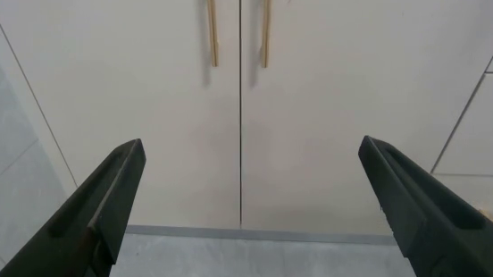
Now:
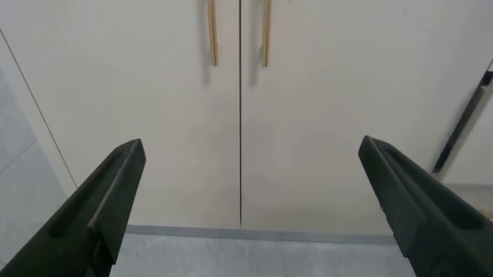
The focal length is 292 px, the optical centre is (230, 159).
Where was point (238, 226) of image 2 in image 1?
[239, 226]
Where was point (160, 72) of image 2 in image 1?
[160, 73]
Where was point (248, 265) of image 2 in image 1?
[248, 266]
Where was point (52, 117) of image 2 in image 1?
[53, 118]
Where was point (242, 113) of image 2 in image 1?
[242, 113]
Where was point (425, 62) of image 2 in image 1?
[424, 63]
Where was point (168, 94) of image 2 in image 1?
[168, 94]
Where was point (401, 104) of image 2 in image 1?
[401, 104]
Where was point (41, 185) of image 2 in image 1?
[42, 185]
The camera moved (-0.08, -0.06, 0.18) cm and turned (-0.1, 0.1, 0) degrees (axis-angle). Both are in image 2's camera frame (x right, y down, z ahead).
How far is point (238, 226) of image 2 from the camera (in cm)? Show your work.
In image 1: (239, 226)
Lens distortion: small
Corrected for the turn = (239, 226) rotated by (0.1, -0.1, 0) degrees = (238, 225)
Shift in y = 225 − 226 = -1 px, too small to triangulate
Depth ≈ 74.5 cm
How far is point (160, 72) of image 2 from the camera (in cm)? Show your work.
In image 1: (160, 73)
Lens distortion: small
Corrected for the turn = (160, 73) rotated by (0.1, -0.1, 0) degrees = (159, 72)
Shift in x = 159 − 160 = -1 px, too small to triangulate
Depth ≈ 50.2 cm
